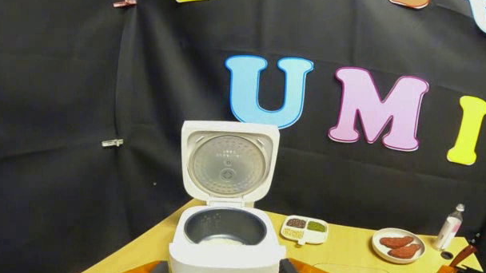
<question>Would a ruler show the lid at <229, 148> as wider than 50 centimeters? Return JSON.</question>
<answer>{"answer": false}</answer>
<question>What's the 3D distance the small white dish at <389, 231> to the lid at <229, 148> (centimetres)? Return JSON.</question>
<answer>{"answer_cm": 69.0}</answer>
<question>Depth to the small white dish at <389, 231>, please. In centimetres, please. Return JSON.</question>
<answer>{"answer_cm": 73.4}</answer>
